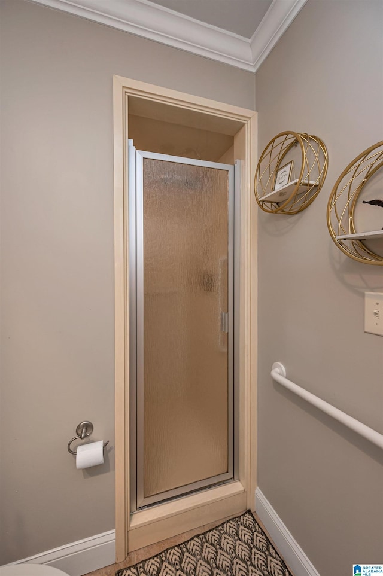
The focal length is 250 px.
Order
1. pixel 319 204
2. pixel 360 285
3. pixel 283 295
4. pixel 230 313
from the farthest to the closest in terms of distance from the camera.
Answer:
pixel 230 313
pixel 283 295
pixel 319 204
pixel 360 285

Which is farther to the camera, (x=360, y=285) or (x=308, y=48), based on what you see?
(x=308, y=48)

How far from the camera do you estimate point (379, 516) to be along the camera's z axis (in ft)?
2.48

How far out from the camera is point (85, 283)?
1.09m

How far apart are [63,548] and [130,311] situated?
1.04 metres

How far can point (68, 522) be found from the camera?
1082mm

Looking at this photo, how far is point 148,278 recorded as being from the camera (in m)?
1.25

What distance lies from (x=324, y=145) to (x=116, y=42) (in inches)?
39.6

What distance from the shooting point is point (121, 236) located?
3.67ft

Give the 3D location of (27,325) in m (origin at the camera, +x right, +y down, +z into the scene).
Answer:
(-0.66, 0.15, 1.01)

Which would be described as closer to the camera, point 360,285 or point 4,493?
point 360,285

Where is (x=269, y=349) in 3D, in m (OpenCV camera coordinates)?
(0.39, 0.31, 1.27)

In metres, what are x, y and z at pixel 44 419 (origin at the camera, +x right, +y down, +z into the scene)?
(-0.61, 0.55, 1.04)

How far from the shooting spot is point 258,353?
54.0 inches

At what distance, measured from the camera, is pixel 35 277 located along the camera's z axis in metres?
1.02

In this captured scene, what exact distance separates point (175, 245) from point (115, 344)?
0.56 meters

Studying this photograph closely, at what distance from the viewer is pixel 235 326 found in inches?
55.7

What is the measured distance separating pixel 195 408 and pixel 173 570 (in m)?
0.65

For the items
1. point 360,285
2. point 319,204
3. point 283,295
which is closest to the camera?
point 360,285

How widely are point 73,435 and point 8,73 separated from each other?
4.84ft

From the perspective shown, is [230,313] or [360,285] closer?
[360,285]

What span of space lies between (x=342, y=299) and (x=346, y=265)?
116 mm

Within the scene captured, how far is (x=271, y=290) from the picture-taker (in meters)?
1.25
